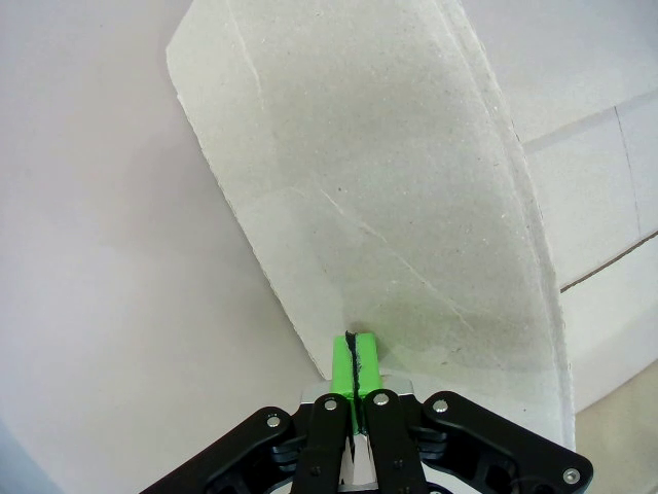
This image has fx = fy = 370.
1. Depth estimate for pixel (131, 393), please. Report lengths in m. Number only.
0.231
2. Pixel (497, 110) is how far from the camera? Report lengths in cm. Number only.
8.4
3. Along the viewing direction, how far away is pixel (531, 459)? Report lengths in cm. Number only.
7.2
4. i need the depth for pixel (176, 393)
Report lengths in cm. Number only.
22.9
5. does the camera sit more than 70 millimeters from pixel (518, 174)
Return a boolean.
true
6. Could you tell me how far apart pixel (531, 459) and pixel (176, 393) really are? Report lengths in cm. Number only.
22.4
